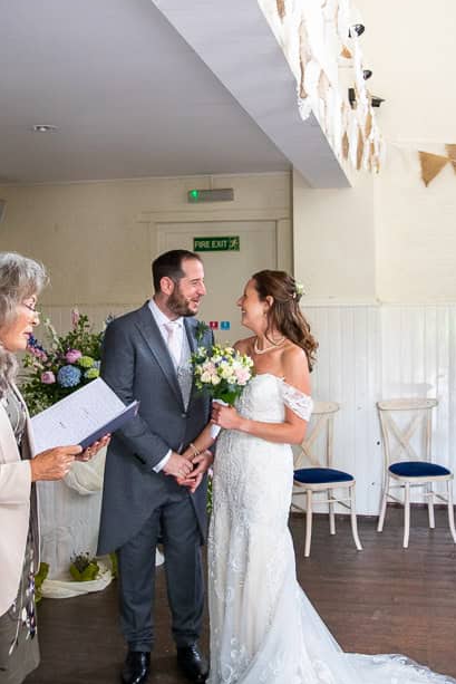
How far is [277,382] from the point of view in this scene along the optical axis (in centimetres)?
324

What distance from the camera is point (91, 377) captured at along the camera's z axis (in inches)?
180

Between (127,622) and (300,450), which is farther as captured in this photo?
(300,450)

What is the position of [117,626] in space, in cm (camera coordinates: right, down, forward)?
(-58, 149, 419)

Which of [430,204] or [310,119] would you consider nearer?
[310,119]

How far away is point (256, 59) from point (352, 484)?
3.23 meters

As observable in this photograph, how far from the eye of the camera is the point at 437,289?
675cm

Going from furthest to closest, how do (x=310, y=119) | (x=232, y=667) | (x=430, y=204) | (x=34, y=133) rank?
(x=430, y=204) → (x=34, y=133) → (x=310, y=119) → (x=232, y=667)

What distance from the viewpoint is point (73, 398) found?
8.34ft

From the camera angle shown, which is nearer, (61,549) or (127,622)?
(127,622)

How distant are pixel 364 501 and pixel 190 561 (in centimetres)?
338

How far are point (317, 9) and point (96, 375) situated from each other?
2273 mm

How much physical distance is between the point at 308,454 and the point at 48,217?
11.3 ft

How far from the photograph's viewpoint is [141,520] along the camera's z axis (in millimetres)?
3435

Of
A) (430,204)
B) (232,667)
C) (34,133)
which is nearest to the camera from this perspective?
(232,667)

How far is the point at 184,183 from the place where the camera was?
7.41 metres

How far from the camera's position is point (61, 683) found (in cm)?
351

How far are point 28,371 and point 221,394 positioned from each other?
505 cm

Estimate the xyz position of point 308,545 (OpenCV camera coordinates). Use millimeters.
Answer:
(554, 1401, 5474)

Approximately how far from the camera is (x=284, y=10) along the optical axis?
250 centimetres

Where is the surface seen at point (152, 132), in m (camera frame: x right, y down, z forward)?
(-0.53, -1.48, 5.67)

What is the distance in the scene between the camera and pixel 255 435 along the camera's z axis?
321cm

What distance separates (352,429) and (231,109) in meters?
2.93
